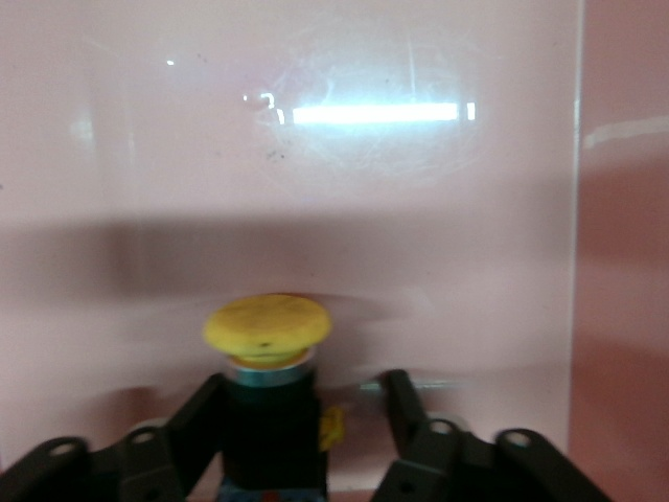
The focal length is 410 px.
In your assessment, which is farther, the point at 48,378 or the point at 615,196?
the point at 48,378

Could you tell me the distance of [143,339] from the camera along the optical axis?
5.59 inches

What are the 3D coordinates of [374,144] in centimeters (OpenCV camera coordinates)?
(1.2, -3.6, 13.4)

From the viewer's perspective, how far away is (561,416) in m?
0.15

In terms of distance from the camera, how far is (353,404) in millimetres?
148

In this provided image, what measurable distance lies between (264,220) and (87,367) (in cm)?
8.3

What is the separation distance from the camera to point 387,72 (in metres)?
0.13

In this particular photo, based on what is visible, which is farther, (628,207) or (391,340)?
(391,340)

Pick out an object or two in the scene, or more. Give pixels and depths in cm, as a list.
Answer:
- button [268,326]: 12.3 cm

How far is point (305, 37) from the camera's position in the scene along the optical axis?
129 mm

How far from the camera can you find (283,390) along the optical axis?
4.77 inches

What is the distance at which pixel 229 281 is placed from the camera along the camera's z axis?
0.14 metres

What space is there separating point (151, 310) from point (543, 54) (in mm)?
157

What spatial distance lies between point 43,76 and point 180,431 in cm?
12.0

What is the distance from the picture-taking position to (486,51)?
5.11 inches

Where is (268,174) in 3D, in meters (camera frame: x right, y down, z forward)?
(-0.023, -0.026, 0.135)

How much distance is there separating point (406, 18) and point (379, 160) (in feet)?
0.15

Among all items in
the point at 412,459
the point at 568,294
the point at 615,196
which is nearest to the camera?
the point at 412,459
